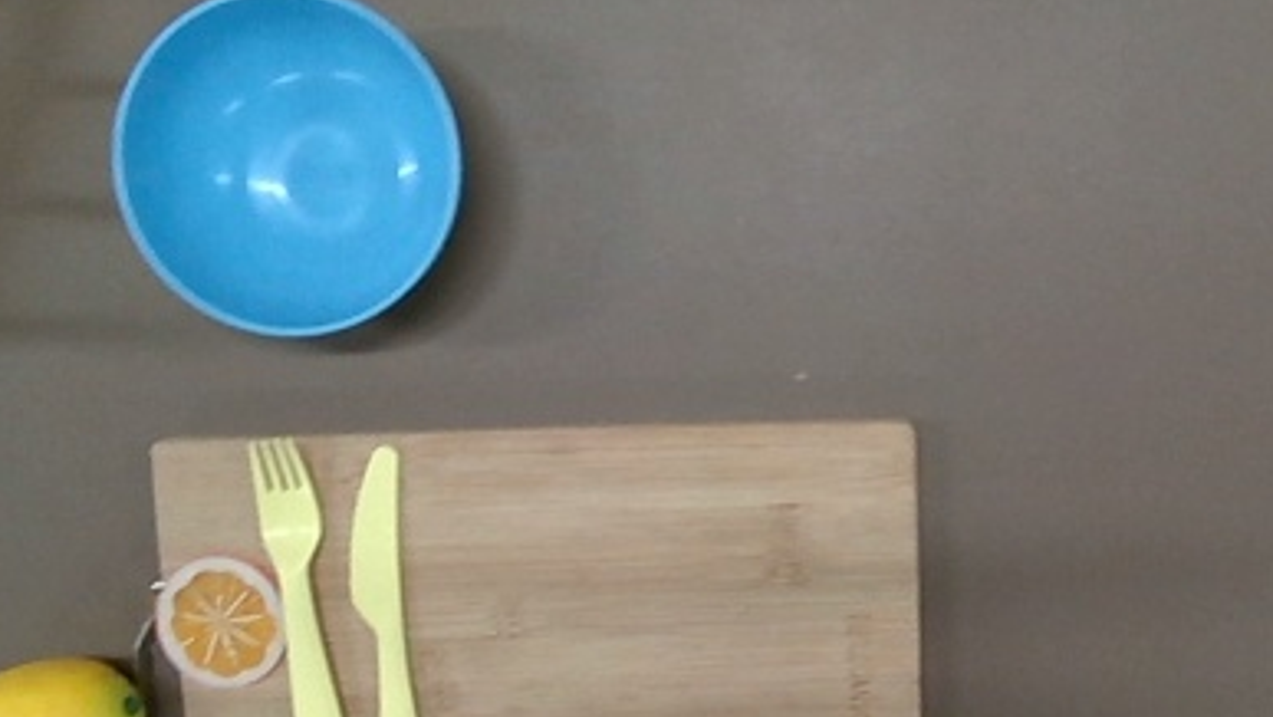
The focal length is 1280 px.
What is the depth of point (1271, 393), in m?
0.56
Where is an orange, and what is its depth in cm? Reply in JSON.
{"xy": [215, 613], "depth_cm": 55.3}
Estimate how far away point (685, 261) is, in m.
0.56
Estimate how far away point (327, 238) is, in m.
0.54
